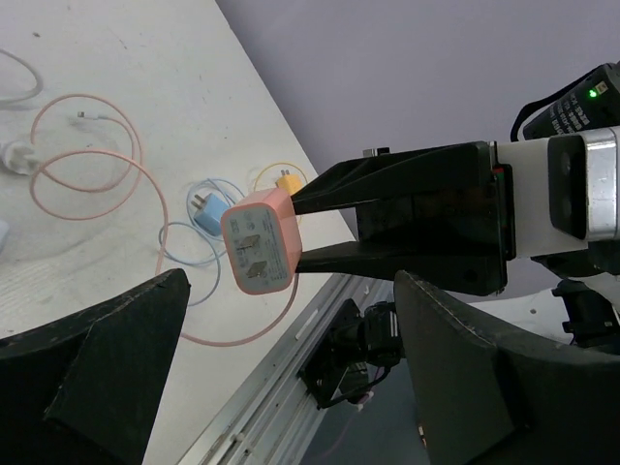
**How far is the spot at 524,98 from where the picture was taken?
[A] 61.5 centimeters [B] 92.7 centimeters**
[A] 61.5 centimeters

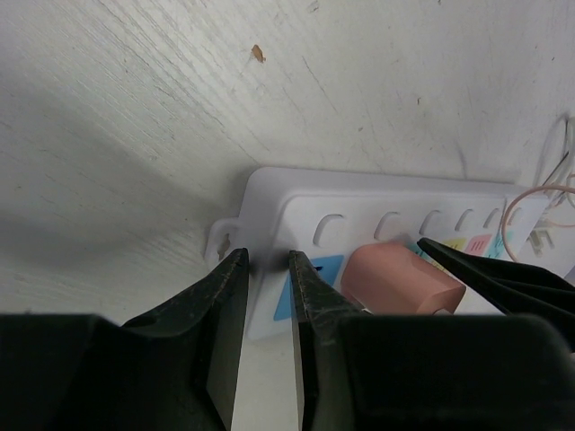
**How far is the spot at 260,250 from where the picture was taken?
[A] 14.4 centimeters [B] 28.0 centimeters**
[A] 14.4 centimeters

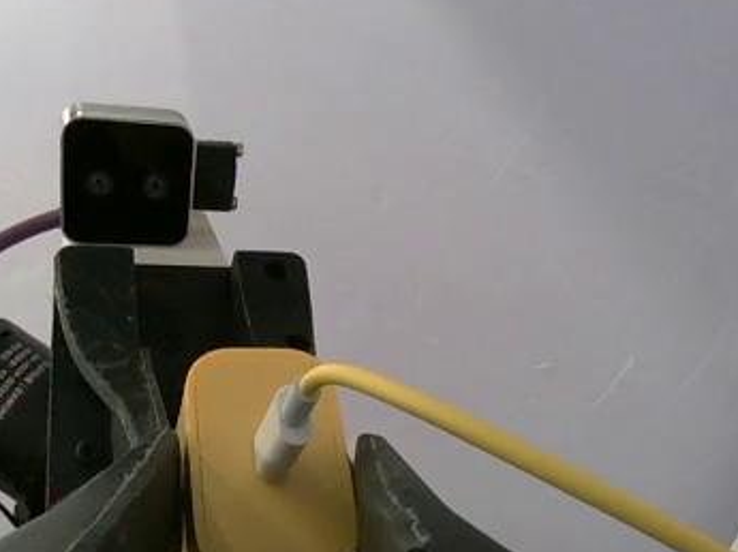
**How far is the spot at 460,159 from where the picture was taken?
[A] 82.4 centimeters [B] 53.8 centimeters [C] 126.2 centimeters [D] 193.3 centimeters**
[A] 82.4 centimeters

